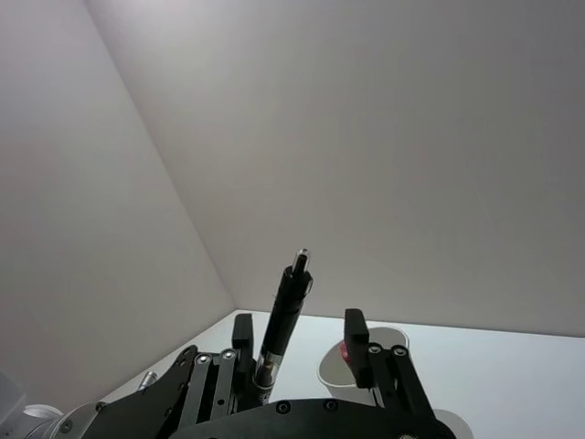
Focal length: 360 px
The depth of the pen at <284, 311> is 14.5 centimeters.
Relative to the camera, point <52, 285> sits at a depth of 80.7 centimeters.
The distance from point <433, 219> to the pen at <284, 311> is 36.1 centimeters.
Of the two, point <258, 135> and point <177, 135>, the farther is point <177, 135>.
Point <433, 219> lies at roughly 45.5 centimeters from the camera.
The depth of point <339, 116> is 49.4 centimeters.
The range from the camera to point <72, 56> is 89.5 centimeters.
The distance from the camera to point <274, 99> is 57.2 centimeters.
